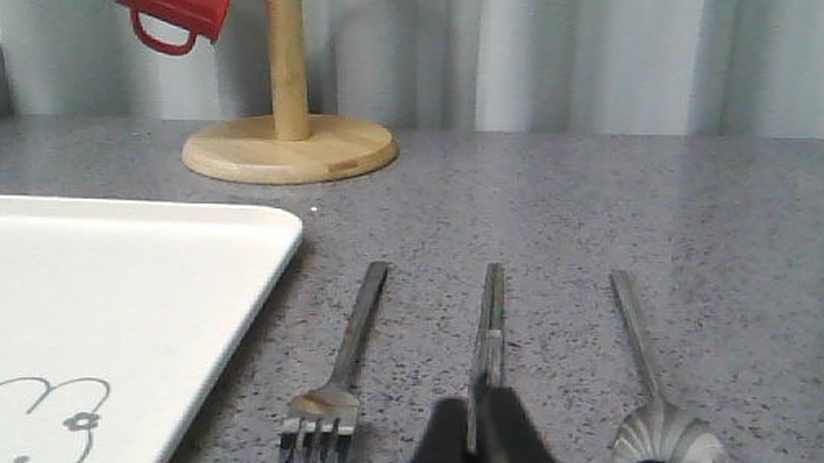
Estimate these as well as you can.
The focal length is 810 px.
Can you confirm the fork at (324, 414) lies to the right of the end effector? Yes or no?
No.
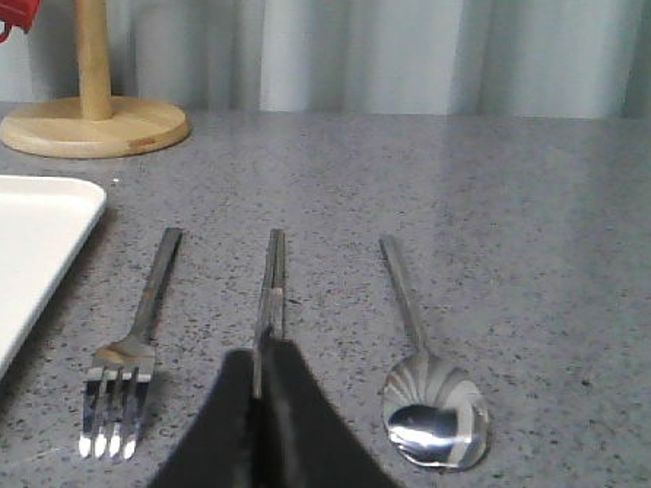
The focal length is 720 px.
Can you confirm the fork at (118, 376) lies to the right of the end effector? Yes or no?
No.
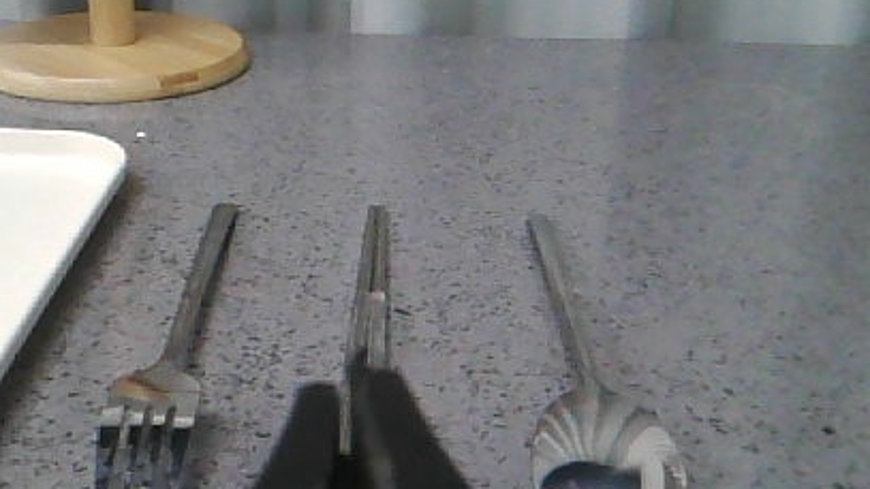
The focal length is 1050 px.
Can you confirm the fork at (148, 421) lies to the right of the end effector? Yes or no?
No.
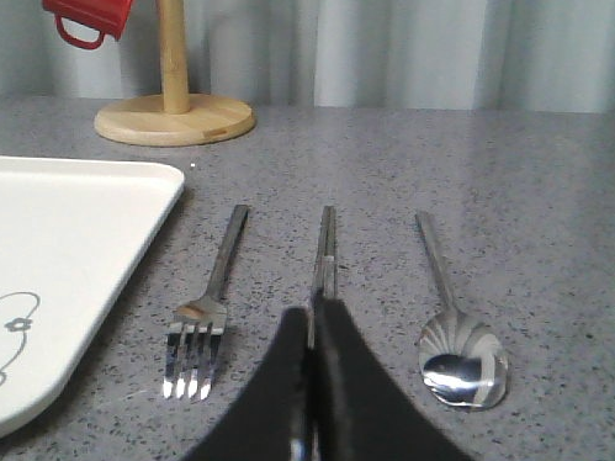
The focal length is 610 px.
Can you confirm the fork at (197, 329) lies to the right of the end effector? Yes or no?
No.
